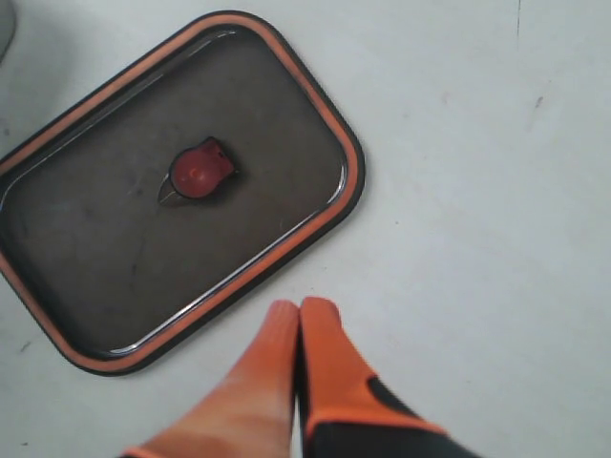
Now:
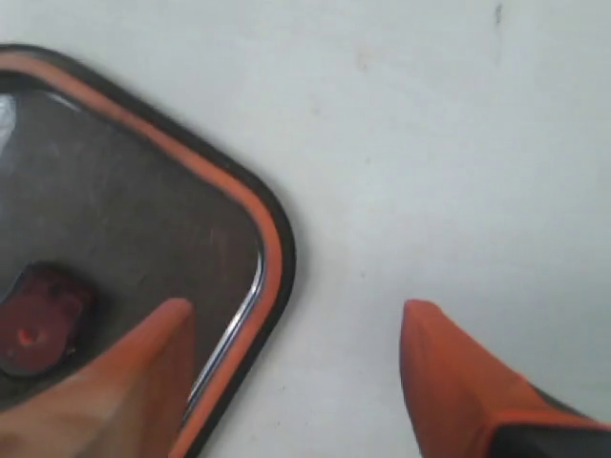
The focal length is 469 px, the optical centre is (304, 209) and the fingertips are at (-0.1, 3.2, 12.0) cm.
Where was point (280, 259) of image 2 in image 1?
[353, 188]
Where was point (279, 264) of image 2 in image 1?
[351, 190]
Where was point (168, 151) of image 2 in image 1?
[314, 103]
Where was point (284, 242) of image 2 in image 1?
[358, 179]
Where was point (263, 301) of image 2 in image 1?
[332, 209]
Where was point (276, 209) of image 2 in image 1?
[361, 158]
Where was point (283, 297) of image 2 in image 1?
[345, 212]
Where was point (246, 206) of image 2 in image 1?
[345, 148]
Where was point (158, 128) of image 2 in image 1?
[314, 89]
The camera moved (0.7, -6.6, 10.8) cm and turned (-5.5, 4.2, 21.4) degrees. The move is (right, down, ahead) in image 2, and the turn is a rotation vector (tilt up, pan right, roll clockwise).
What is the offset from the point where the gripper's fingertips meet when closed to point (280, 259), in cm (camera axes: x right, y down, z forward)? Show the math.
In image 1: (353, 188)
Lens distortion: small
With the camera's turn undone = (353, 188) rotated by (5.5, -4.2, -21.4) degrees = (300, 134)
Shift in y = 134 - 259 = -125 px
Pixels from centre = 134 - 209 = -75 px
Depth = (focal length * move down - pixels from centre * move ahead) / shift = (469 * (-6.6) - (-75) * 10.8) / (-125) = (-3095.4 - (-810)) / (-125) = -2285.4 / (-125) = 18.3 cm
Right of the camera = (x - centre x) * depth / focal length = (280 - 304) * 18.3 / 469 = -0.9 cm
Down from the camera = (y - centre y) * depth / focal length = (259 - 209) * 18.3 / 469 = 2.0 cm
From the fingertips = (right, down, depth) - fingertips = (-0.9, 2.0, 18.3) - (-0.1, 3.2, 12.0) = (-0.8, -1.2, 6.3) cm
Would the fingertips close on that exact spot? no
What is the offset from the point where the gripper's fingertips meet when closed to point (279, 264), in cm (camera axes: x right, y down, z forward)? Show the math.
In image 1: (351, 190)
Lens distortion: small
With the camera's turn undone = (351, 190) rotated by (5.5, -4.2, -21.4) degrees = (299, 136)
Shift in y = 136 - 264 = -128 px
Pixels from centre = 136 - 209 = -73 px
Depth = (focal length * move down - pixels from centre * move ahead) / shift = (469 * (-6.6) - (-73) * 10.8) / (-128) = (-3095.4 - (-788.4)) / (-128) = -2307 / (-128) = 18.0 cm
Right of the camera = (x - centre x) * depth / focal length = (279 - 304) * 18.0 / 469 = -1.0 cm
Down from the camera = (y - centre y) * depth / focal length = (264 - 209) * 18.0 / 469 = 2.1 cm
From the fingertips = (right, down, depth) - fingertips = (-1.0, 2.1, 18.0) - (-0.1, 3.2, 12.0) = (-0.9, -1.1, 6.0) cm
Would the fingertips close on that exact spot? no
